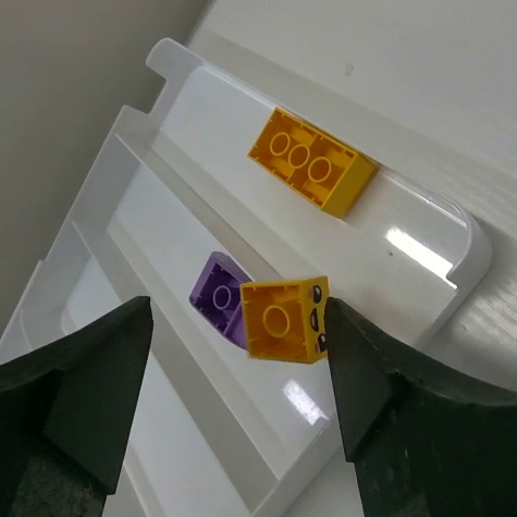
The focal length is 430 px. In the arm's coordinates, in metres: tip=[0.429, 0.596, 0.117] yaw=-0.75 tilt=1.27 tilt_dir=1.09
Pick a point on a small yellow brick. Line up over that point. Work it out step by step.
Small yellow brick: pixel (282, 319)
Spot straight below the gripper: (281, 316)
Error right in the picture: about -0.001 m
Error up in the picture: about -0.001 m
Picture right, in the arm's axes = (cos(yaw), sin(yaw)) = (cos(-0.75), sin(-0.75)) = (0.732, -0.682)
Picture up, in the arm's axes = (-sin(yaw), cos(yaw)) = (0.682, 0.732)
Move = error right * picture right + error up * picture up = -0.001 * (0.732, -0.682) + (-0.001) * (0.682, 0.732) = (-0.001, 0.000) m
Target = tip + move = (0.429, 0.596) + (-0.001, 0.000) = (0.428, 0.596) m
Distance to move = sqrt((-0.001)^2 + 0.000^2) = 0.001 m
Lined up already (within 0.02 m)? 0.001 < 0.02, so yes
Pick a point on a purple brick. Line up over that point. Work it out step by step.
Purple brick: pixel (218, 297)
Spot straight below the gripper: (281, 316)
Error right in the picture: about -0.068 m
Error up in the picture: about 0.022 m
Picture right, in the arm's axes = (cos(yaw), sin(yaw)) = (cos(-0.75), sin(-0.75)) = (0.732, -0.682)
Picture up, in the arm's axes = (-sin(yaw), cos(yaw)) = (0.682, 0.732)
Move = error right * picture right + error up * picture up = -0.068 * (0.732, -0.682) + 0.022 * (0.682, 0.732) = (-0.035, 0.062) m
Target = tip + move = (0.429, 0.596) + (-0.035, 0.062) = (0.394, 0.658) m
Distance to move = sqrt((-0.035)^2 + 0.062^2) = 0.071 m
Lined up already (within 0.02 m)? 0.071 >= 0.02, so no
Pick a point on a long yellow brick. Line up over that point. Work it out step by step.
Long yellow brick: pixel (310, 161)
Spot straight below the gripper: (281, 316)
Error right in the picture: about -0.003 m
Error up in the picture: about 0.083 m
Picture right, in the arm's axes = (cos(yaw), sin(yaw)) = (cos(-0.75), sin(-0.75)) = (0.732, -0.682)
Picture up, in the arm's axes = (-sin(yaw), cos(yaw)) = (0.682, 0.732)
Move = error right * picture right + error up * picture up = -0.003 * (0.732, -0.682) + 0.083 * (0.682, 0.732) = (0.054, 0.063) m
Target = tip + move = (0.429, 0.596) + (0.054, 0.063) = (0.483, 0.659) m
Distance to move = sqrt(0.054^2 + 0.063^2) = 0.083 m
Lined up already (within 0.02 m)? 0.083 >= 0.02, so no
